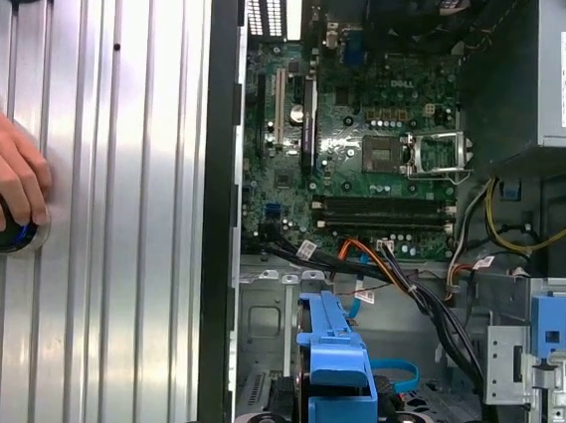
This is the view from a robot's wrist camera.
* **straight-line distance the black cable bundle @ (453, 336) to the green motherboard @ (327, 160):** 22.9 cm
